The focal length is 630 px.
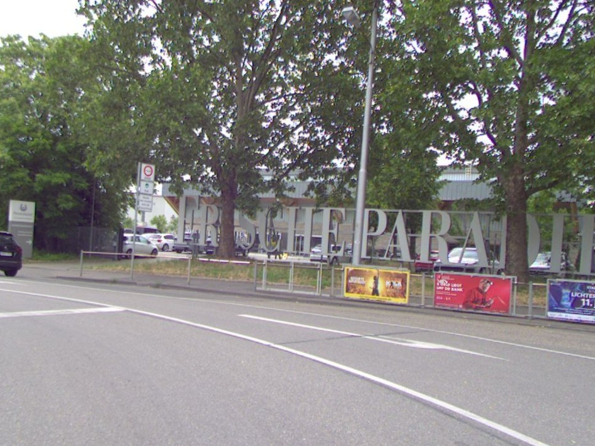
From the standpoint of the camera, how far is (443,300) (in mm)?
17181

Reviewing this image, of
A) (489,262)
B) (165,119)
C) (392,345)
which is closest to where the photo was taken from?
(392,345)

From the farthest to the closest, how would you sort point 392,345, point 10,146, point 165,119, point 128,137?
point 10,146 → point 128,137 → point 165,119 → point 392,345

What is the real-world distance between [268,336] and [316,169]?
23.4m

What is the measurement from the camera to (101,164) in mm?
23932

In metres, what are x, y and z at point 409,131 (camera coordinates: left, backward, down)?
(-3.34, -20.17, -2.71)

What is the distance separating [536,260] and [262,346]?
17.8 meters

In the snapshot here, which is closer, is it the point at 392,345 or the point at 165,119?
the point at 392,345

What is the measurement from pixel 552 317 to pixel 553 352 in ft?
22.4

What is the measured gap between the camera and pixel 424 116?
72.5 ft

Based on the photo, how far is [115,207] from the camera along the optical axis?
3832 centimetres

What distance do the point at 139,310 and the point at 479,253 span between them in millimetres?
18276

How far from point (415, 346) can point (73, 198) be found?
3164cm

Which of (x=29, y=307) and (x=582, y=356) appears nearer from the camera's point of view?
(x=582, y=356)

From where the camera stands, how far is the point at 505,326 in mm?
13321

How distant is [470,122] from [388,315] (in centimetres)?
1029

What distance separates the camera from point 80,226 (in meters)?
39.0

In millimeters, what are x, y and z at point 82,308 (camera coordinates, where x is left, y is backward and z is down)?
(3983, -11079, 1523)

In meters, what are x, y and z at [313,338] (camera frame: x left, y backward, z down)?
(-0.21, -9.09, 1.60)

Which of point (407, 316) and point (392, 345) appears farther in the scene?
point (407, 316)

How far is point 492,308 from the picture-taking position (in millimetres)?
16666

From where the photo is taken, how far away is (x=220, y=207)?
3229cm

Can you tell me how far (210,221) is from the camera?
101 ft
